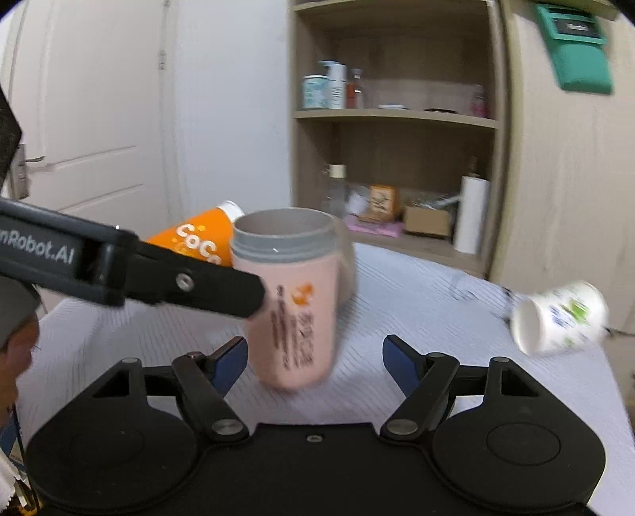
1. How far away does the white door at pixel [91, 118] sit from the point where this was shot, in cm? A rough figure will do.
~82 cm
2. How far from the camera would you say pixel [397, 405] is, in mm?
~178 mm
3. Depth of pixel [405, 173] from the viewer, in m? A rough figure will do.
~0.84 m
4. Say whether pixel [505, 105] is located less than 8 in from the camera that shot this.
no
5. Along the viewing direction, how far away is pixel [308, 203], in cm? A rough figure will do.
~79 cm
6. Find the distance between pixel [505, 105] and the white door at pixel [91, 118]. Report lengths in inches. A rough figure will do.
~54 in
